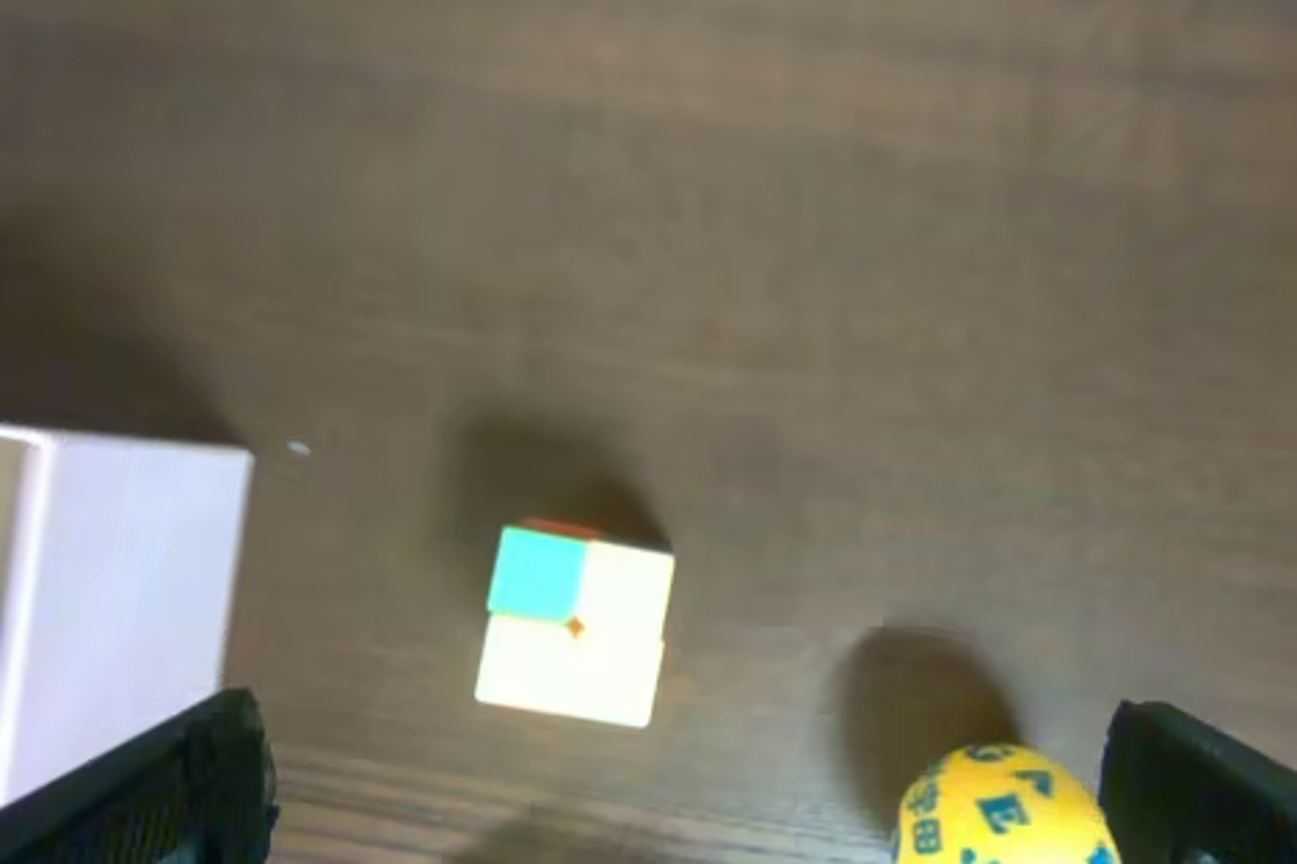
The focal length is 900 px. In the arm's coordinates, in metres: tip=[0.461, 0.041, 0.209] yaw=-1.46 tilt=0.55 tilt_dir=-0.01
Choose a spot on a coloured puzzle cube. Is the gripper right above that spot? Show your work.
Coloured puzzle cube: pixel (580, 583)
Going straight down, the gripper lands at: (658, 599)
Offset right in the image ~ -0.023 m
Offset up in the image ~ 0.005 m
Image right, in the arm's axes = (cos(yaw), sin(yaw)) = (cos(-1.46), sin(-1.46)) = (0.111, -0.994)
Image up, in the arm's axes = (-sin(yaw), cos(yaw)) = (0.994, 0.111)
Move = offset right * image right + offset up * image up = -0.023 * (0.111, -0.994) + 0.005 * (0.994, 0.111) = (0.002, 0.023) m
New position = tip + move = (0.461, 0.041) + (0.002, 0.023) = (0.463, 0.064) m
Distance to move = sqrt(0.002**2 + 0.023**2) = 0.023 m
Lined up (within 0.02 m)? 0.023 >= 0.02, so no
